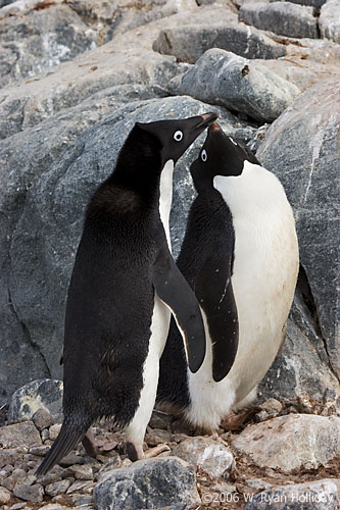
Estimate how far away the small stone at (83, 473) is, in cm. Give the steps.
Edges: (71, 470), (92, 470)
Real span ≈ 9.2 cm
Span in pixels = 92 − 71 = 21 px
Focal length ≈ 1490 px
Distance from the camera = focal length × real span ÷ span in pixels = 1490 × 9.2 ÷ 21 = 652.8 cm
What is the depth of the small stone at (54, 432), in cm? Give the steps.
Edges: (56, 423), (51, 440)
Real span ≈ 9.3 cm
Span in pixels = √((56 − 51)² + (440 − 423)²) = 18 px
Distance from the camera = focal length × real span ÷ span in pixels = 1490 × 9.3 ÷ 18 = 769.8 cm
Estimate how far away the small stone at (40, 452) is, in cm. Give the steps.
Edges: (30, 448), (48, 452)
Real span ≈ 8.8 cm
Span in pixels = √((48 − 30)² + (452 − 448)²) = 18 px
Distance from the camera = focal length × real span ÷ span in pixels = 1490 × 8.8 ÷ 18 = 728.4 cm
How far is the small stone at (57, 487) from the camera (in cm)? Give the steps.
Edges: (44, 491), (70, 483)
Real span ≈ 11.2 cm
Span in pixels = √((70 − 44)² + (491 − 483)²) = 27 px
Distance from the camera = focal length × real span ÷ span in pixels = 1490 × 11.2 ÷ 27 = 618.1 cm
